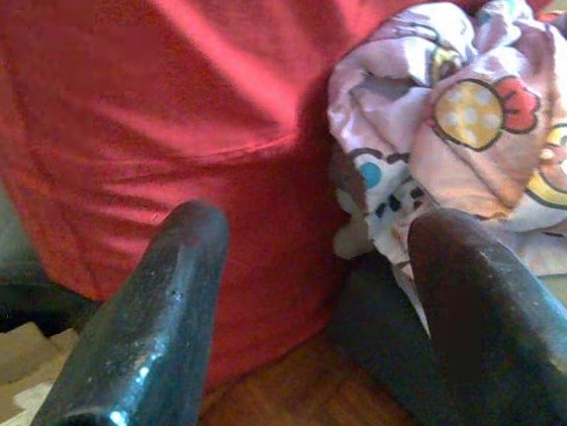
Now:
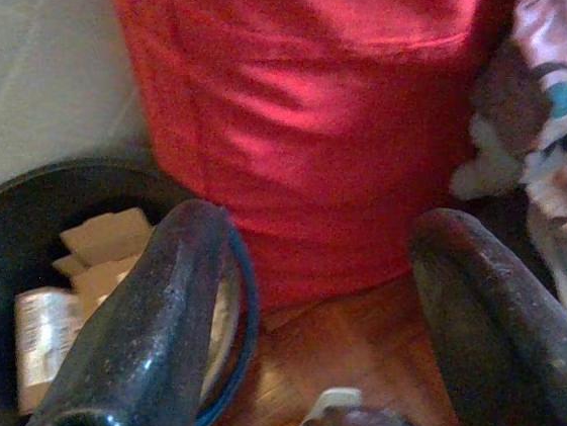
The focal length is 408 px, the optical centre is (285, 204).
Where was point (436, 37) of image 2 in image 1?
[268, 141]
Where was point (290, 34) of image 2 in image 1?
[141, 157]
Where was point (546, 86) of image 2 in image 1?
[357, 166]
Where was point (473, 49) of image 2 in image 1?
[306, 142]
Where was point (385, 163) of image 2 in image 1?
[261, 241]
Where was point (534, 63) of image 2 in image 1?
[347, 149]
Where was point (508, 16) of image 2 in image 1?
[327, 116]
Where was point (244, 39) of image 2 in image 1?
[101, 166]
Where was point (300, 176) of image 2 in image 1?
hidden
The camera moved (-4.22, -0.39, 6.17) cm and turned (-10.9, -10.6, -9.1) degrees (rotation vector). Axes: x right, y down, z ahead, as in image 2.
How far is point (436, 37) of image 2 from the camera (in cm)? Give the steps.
Same point in image 1: (268, 141)
Lens distortion: small
Corrected for the turn = (268, 141) rotated by (10.9, 10.6, 9.1) degrees = (362, 61)
Parallax in x = 362 − 436 = -74 px
Pixels from centre = 362 − 285 = 77 px
Depth = (focal length × move right − pixels from centre × move ahead) / parallax = (408 × (-4.22) − 77 × 6.17) / (-74) = (-1721.76 − 475.09) / (-74) = -2196.85 / (-74) = 29.7 cm
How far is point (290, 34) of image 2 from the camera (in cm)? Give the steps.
Same point in image 1: (141, 157)
Lens distortion: small
Corrected for the turn = (141, 157) rotated by (10.9, 10.6, 9.1) degrees = (232, 63)
Parallax in x = 232 − 290 = -58 px
Pixels from centre = 232 − 285 = -53 px
Depth = (focal length × move right − pixels from centre × move ahead) / parallax = (408 × (-4.22) − (-53) × 6.17) / (-58) = (-1721.76 − (-327.01)) / (-58) = -1394.75 / (-58) = 24.0 cm
